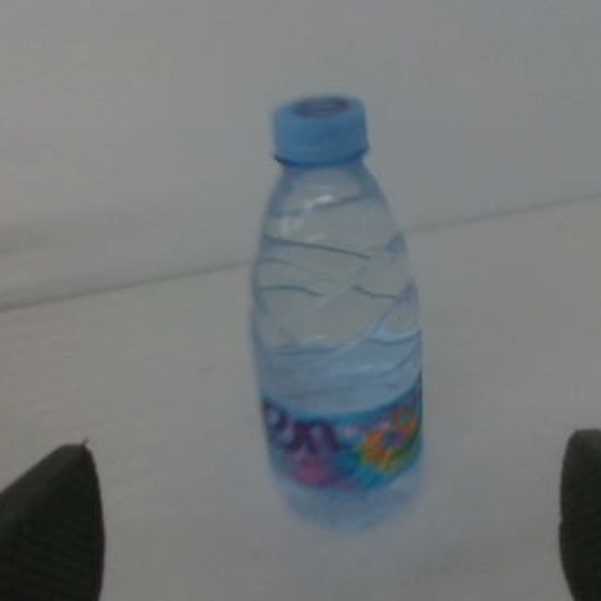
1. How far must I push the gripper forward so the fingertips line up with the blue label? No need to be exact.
6 in
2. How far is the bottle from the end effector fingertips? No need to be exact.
6 in
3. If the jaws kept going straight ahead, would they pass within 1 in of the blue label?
no
